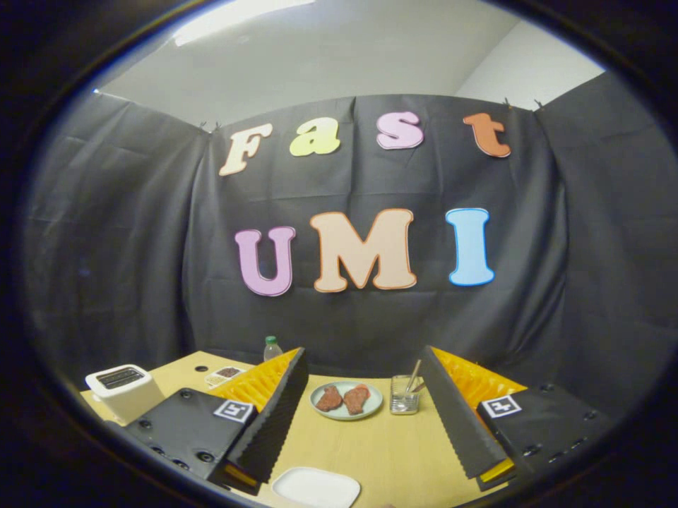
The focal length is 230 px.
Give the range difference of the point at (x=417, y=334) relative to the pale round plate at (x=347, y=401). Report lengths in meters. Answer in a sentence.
Behind the pale round plate at (x=347, y=401), at a greater camera distance, sits the point at (x=417, y=334), by 0.229 m.
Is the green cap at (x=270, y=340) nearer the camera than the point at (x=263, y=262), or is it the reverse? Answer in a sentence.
Between the green cap at (x=270, y=340) and the point at (x=263, y=262), the one closer to the camera is the green cap at (x=270, y=340).
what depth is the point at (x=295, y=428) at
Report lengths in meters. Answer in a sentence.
The distance from the camera to the point at (x=295, y=428) is 0.397 m.
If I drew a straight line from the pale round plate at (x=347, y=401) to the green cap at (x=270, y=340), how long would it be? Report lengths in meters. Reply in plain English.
Straight-line distance, the pale round plate at (x=347, y=401) to the green cap at (x=270, y=340): 0.287 m.
